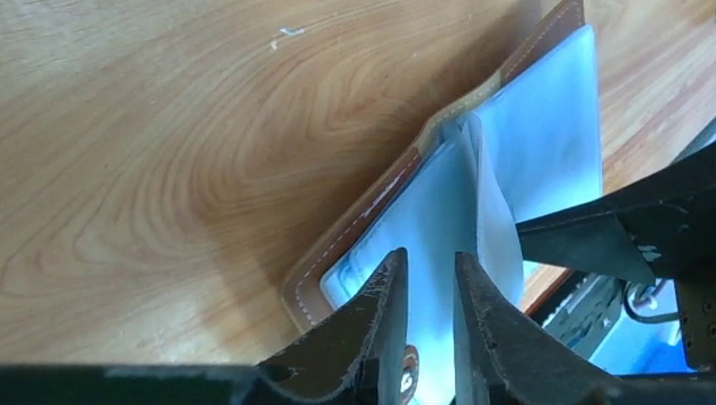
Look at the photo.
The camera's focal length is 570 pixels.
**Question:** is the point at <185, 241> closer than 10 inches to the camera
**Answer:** yep

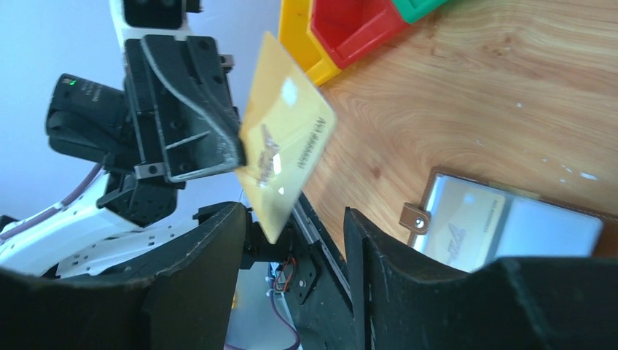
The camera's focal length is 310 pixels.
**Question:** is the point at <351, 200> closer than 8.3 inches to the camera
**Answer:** nope

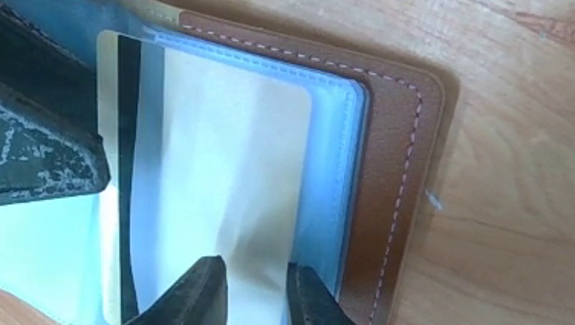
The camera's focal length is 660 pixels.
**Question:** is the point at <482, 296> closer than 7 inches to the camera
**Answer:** yep

